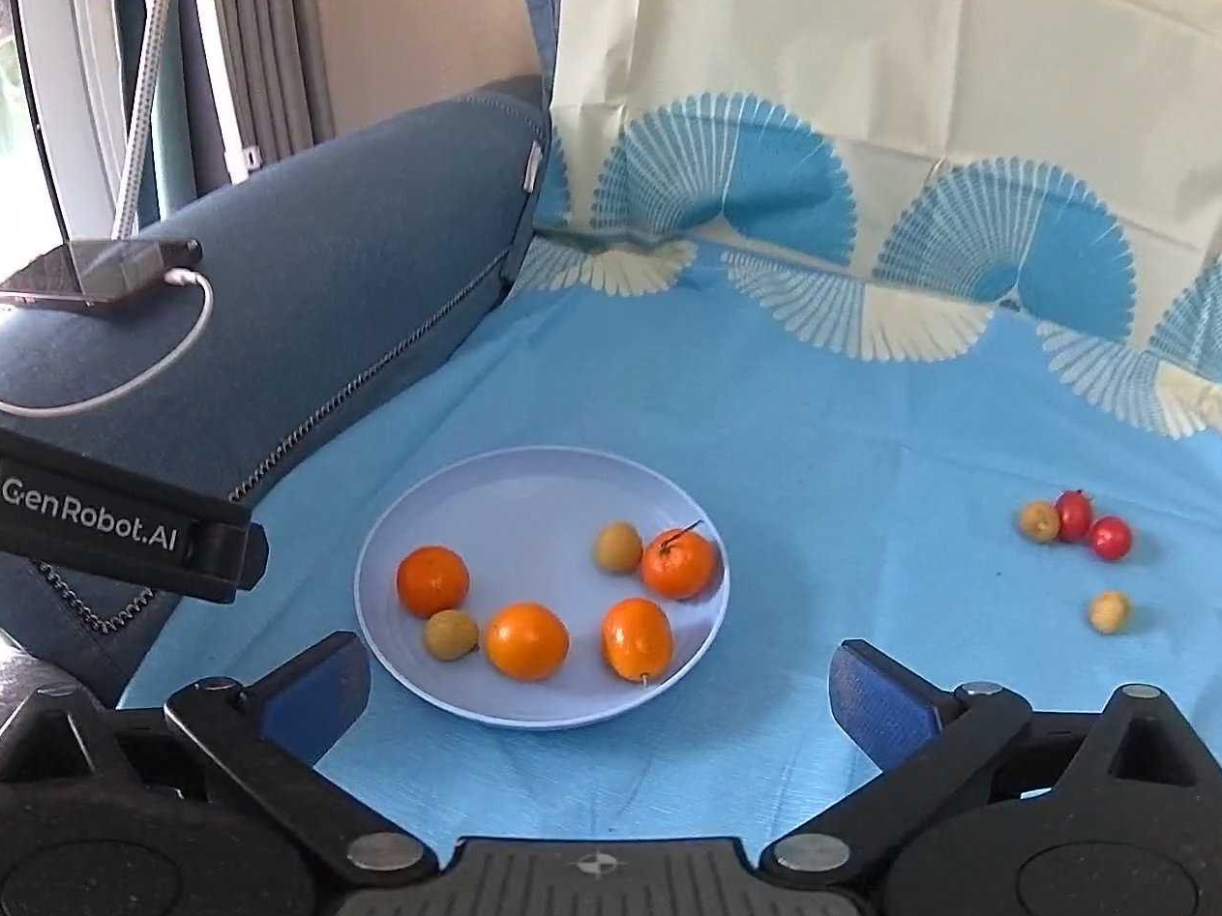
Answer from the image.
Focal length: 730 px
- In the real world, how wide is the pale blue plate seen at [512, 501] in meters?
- Roughly 0.199 metres.
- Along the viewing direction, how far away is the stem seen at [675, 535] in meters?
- I'd say 0.389 metres.
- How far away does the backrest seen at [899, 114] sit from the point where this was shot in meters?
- 0.573 metres, roughly.
